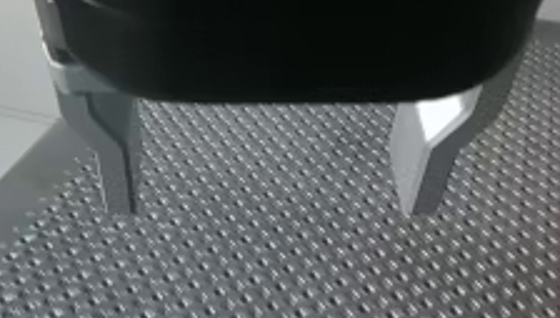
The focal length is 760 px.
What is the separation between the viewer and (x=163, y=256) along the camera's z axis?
1.855 feet

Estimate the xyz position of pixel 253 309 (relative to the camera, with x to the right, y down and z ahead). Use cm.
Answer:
(-1.8, 10.5, 52.9)

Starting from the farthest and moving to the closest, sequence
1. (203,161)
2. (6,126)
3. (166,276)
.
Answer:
1. (6,126)
2. (203,161)
3. (166,276)

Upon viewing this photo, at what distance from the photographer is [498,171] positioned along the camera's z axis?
26.71 inches

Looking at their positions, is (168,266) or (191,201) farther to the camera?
(191,201)

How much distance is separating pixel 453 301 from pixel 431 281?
0.023m

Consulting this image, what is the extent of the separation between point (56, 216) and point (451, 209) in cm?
31.9

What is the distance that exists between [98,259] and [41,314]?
0.065 metres

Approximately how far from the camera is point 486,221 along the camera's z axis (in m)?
0.620

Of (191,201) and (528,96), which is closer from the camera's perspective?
(191,201)

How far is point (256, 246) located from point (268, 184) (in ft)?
0.263

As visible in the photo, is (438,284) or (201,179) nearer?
(438,284)

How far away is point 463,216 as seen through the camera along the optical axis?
0.624 meters

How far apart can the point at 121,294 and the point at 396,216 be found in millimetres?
229

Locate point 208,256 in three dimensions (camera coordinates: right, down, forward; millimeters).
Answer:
(-54, 74, 568)

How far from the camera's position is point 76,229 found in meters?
0.584

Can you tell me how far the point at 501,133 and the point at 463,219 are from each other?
0.138 meters

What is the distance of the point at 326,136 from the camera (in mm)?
710

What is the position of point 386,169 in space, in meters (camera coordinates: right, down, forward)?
(0.092, 0.009, 0.672)

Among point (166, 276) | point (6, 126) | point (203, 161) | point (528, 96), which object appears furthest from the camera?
point (6, 126)

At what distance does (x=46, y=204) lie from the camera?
23.96 inches

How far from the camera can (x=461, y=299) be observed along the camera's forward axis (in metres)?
0.548

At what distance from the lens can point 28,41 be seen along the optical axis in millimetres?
1743
